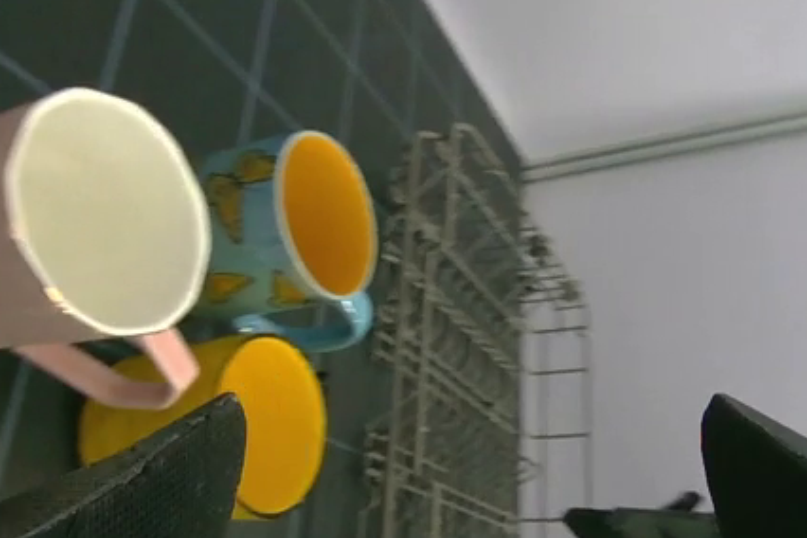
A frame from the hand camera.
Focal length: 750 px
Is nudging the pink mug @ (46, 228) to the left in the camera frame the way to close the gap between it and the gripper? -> No.
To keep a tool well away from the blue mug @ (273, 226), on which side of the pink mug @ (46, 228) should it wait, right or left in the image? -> Left.
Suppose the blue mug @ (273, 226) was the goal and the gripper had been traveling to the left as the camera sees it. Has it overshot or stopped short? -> Stopped short.
